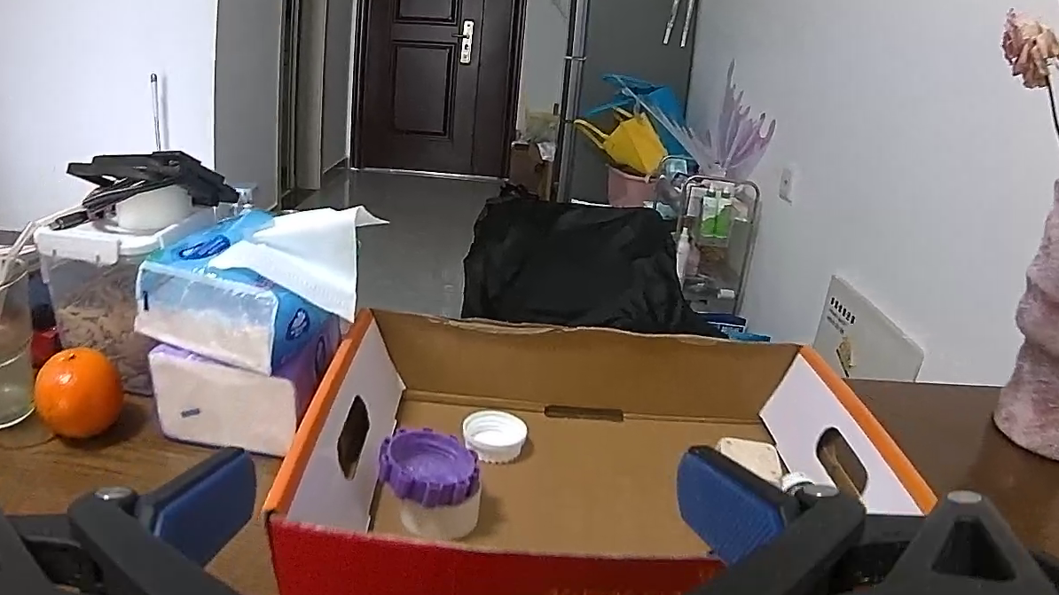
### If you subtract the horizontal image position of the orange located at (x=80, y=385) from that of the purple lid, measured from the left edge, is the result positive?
yes

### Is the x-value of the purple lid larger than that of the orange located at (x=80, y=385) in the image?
yes

